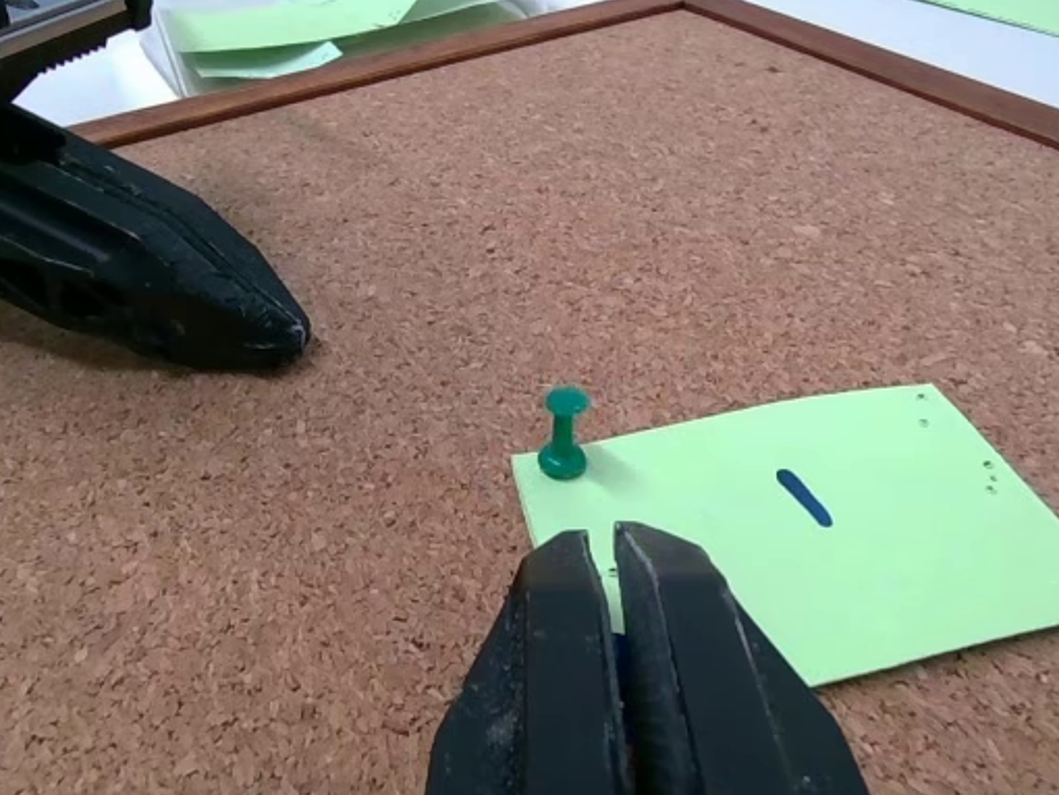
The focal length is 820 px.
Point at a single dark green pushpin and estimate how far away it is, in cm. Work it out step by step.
Pixel: (561, 434)
Endpoints: (560, 480), (566, 385)
Size in the image = √((566 − 560)² + (480 − 385)²) = 95 px
True size ≈ 1.5 cm
Distance from the camera = focal length × true size / size in the image = 820 × 1.5 / 95 = 12.9 cm
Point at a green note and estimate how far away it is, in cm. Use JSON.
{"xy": [831, 515], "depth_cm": 12.2}
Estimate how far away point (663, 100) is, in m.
0.23
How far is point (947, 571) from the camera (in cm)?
11.3
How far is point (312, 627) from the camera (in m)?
0.11
